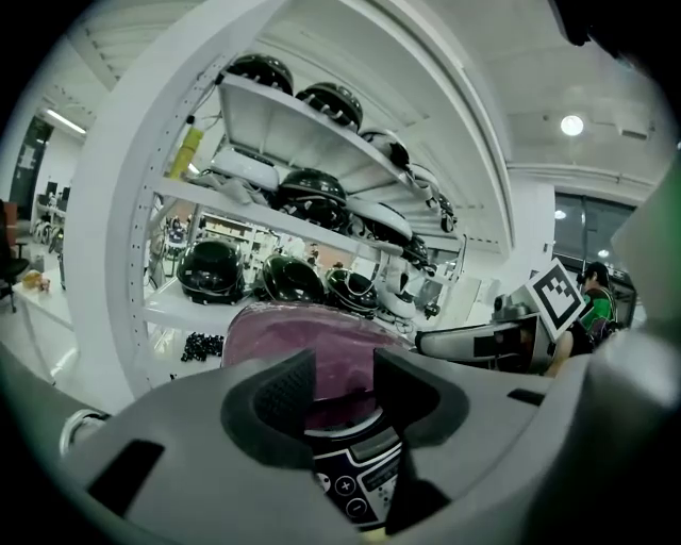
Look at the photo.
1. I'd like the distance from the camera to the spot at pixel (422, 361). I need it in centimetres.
6.9
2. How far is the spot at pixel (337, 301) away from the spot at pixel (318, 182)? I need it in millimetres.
618
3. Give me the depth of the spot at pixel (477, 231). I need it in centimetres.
299.8
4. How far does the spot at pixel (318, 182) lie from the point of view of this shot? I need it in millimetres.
546
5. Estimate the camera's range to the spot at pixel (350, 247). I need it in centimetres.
65.5
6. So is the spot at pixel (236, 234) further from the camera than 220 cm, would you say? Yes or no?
Yes.
